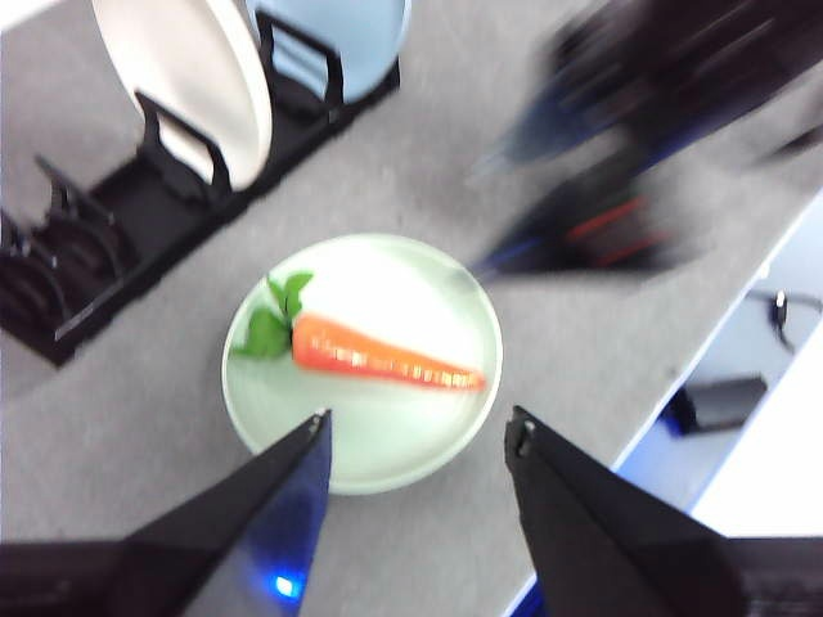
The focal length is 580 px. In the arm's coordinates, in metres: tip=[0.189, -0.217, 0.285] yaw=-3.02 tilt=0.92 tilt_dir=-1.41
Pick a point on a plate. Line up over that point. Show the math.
Plate: pixel (426, 296)
Going straight down, the gripper lands at: (444, 590)
Gap right in the image: about -0.010 m
Gap up in the image: about 0.210 m
Image right, in the arm's axes = (cos(yaw), sin(yaw)) = (cos(-3.02), sin(-3.02)) = (-0.993, -0.121)
Image up, in the arm's axes = (-sin(yaw), cos(yaw)) = (0.121, -0.993)
Move = gap right * image right + gap up * image up = -0.010 * (-0.993, -0.121) + 0.210 * (0.121, -0.993) = (0.035, -0.207) m
Target = tip + move = (0.189, -0.217) + (0.035, -0.207) = (0.224, -0.424) m
Length of the move = sqrt(0.035^2 + (-0.207)^2) = 0.210 m
Lined up to begin with (within 0.02 m)? 0.210 >= 0.02, so no
